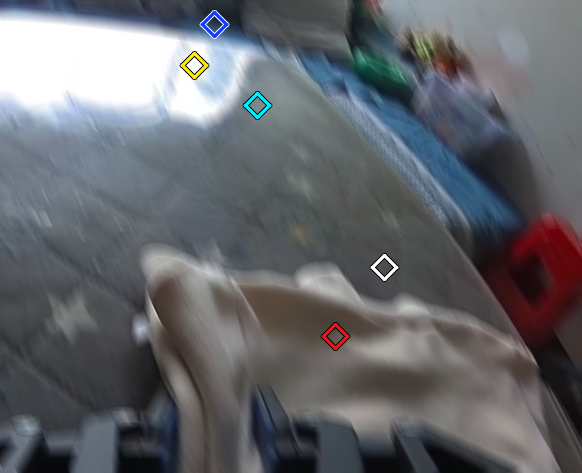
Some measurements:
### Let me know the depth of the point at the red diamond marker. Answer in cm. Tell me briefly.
I'd say 19.7 cm.

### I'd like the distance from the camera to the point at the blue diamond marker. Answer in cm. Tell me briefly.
The camera is 176.0 cm from the point at the blue diamond marker.

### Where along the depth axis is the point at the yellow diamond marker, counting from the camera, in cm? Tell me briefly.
About 43.4 cm.

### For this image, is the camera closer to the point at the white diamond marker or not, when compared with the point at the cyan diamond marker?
Yes.

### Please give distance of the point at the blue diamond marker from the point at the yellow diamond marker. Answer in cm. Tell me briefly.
I get 153.0 cm.

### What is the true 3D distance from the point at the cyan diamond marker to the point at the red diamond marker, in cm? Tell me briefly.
I get 28.8 cm.

